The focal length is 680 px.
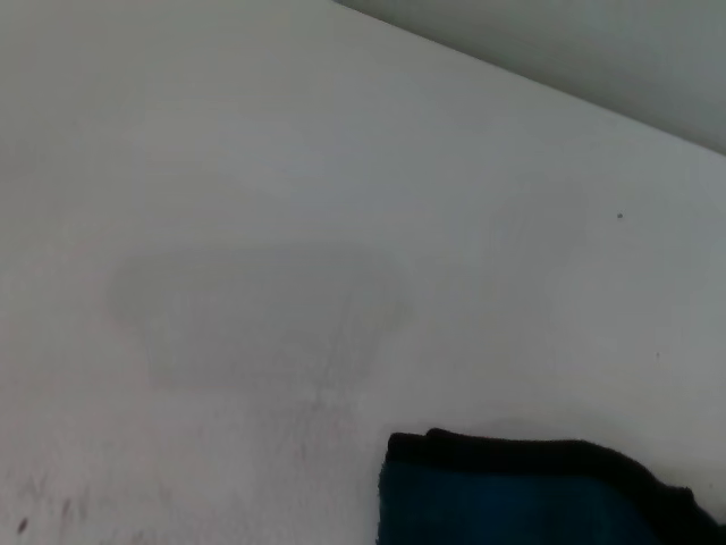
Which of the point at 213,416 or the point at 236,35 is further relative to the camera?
the point at 236,35

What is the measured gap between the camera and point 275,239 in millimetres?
315

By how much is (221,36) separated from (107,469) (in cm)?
24.2

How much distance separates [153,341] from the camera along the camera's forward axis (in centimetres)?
28.1

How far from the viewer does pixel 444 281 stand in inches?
12.54

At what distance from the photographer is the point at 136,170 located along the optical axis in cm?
32.5

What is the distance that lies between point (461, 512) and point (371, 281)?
4.24 inches

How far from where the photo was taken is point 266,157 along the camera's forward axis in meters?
0.341

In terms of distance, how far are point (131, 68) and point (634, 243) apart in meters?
0.276

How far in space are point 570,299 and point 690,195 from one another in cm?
11.2

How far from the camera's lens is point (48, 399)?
0.264m

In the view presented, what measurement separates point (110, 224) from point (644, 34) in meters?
0.296

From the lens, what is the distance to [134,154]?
330 mm

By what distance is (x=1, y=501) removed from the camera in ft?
0.795

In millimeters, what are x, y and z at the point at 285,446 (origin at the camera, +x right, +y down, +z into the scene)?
(-33, 67, 266)

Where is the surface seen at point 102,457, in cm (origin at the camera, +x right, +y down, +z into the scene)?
(-9.9, 6.7, 25.5)

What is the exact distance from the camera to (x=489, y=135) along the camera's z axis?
373 mm

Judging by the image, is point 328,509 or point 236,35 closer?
point 328,509

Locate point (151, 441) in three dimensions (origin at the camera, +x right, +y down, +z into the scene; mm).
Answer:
(-82, 63, 260)

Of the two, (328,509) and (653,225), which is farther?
(653,225)
